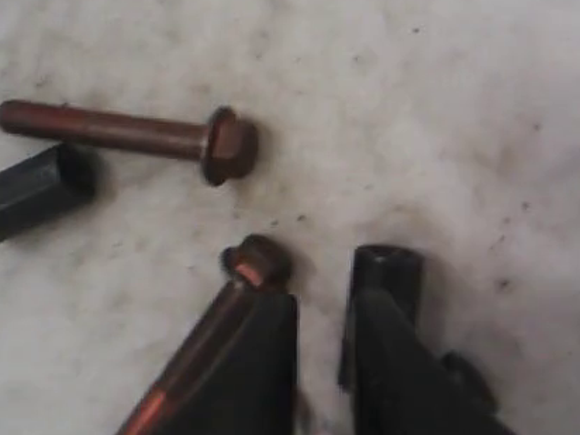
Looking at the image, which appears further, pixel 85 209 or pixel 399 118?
pixel 85 209

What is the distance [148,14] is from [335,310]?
95 millimetres

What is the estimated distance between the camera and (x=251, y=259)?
175 millimetres

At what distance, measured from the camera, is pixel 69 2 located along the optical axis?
0.193 metres

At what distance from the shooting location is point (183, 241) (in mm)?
194

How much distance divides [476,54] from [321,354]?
0.290 ft

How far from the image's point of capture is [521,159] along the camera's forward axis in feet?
0.561

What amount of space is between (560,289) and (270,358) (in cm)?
10.5

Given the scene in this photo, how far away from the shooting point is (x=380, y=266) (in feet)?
0.548

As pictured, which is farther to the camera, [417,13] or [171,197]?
[171,197]

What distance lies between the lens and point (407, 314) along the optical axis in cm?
17.2

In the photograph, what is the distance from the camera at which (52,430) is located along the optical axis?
0.684ft

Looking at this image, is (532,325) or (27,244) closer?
(532,325)

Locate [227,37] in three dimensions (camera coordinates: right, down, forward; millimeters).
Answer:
(-17, -49, 184)

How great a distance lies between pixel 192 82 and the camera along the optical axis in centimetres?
18.8

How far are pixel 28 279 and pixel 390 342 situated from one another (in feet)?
0.455

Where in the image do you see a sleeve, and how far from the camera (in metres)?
(383, 268), 0.167 metres

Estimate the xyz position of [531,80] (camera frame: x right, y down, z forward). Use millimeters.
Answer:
(60, -34, 168)
